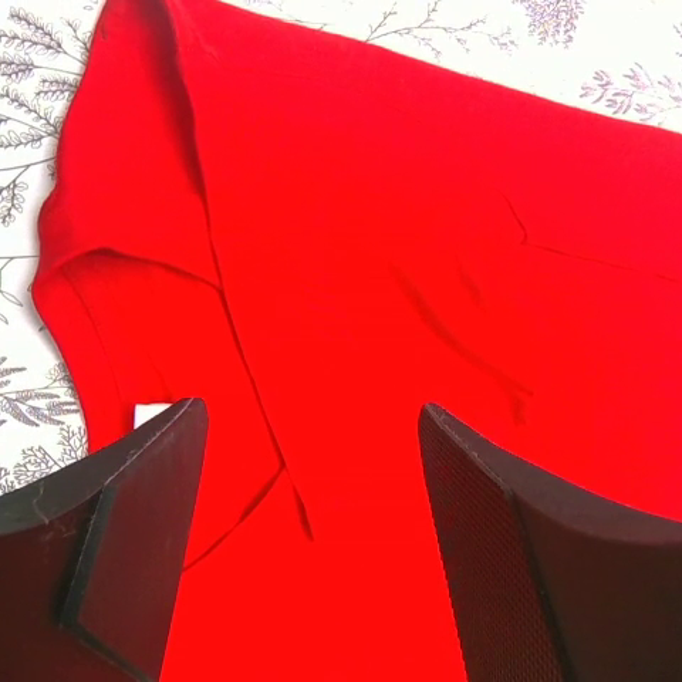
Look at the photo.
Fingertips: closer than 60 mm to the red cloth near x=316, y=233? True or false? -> false
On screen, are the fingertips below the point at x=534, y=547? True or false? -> false
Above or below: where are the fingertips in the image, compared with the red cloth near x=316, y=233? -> below
